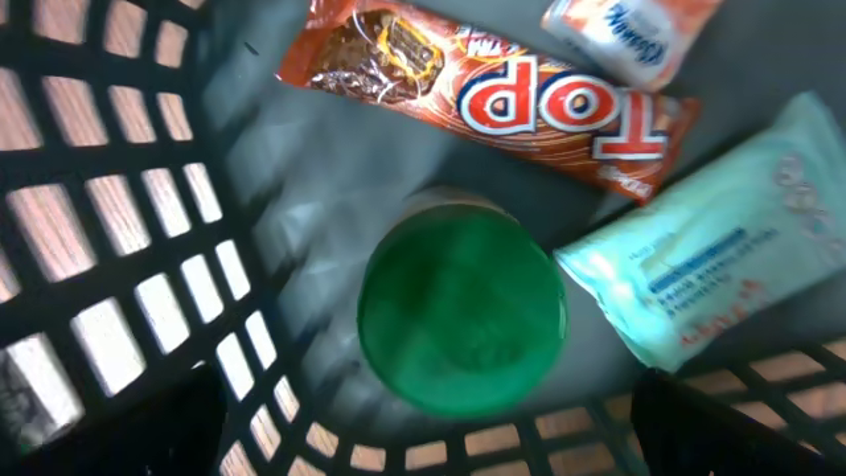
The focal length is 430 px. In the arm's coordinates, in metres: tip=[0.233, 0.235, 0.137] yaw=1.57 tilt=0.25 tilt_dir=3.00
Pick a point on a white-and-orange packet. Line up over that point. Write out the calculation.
White-and-orange packet: pixel (621, 32)
Spot straight below the gripper: (419, 329)
Gap right in the picture ≈ 0.081 m
Gap up in the picture ≈ 0.098 m
Picture right, in the arm's axes = (cos(yaw), sin(yaw)) = (cos(1.57), sin(1.57)) = (0.001, 1.000)
Picture up, in the arm's axes = (-sin(yaw), cos(yaw)) = (-1.000, 0.001)
Move = gap right · picture right + gap up · picture up = 0.081 · (0.001, 1.000) + 0.098 · (-1.000, 0.001) = (-0.098, 0.081) m
Goal = tip + move = (0.233, 0.235) + (-0.098, 0.081) = (0.135, 0.316) m
Length of the move = √((-0.098)² + 0.081²) = 0.127 m
Lined up before the move (within 0.02 m)? 0.127 ≥ 0.02, so no
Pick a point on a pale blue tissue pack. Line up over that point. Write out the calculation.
Pale blue tissue pack: pixel (715, 251)
Spot straight below the gripper: (419, 329)
Gap right in the picture ≈ 0.134 m
Gap up in the picture ≈ 0.008 m
Picture right, in the arm's axes = (cos(yaw), sin(yaw)) = (cos(1.57), sin(1.57)) = (0.001, 1.000)
Picture up, in the arm's axes = (-sin(yaw), cos(yaw)) = (-1.000, 0.001)
Move = gap right · picture right + gap up · picture up = 0.134 · (0.001, 1.000) + 0.008 · (-1.000, 0.001) = (-0.008, 0.134) m
Goal = tip + move = (0.233, 0.235) + (-0.008, 0.134) = (0.225, 0.369) m
Length of the move = √((-0.008)² + 0.134²) = 0.134 m
Lined up before the move (within 0.02 m)? 0.134 ≥ 0.02, so no
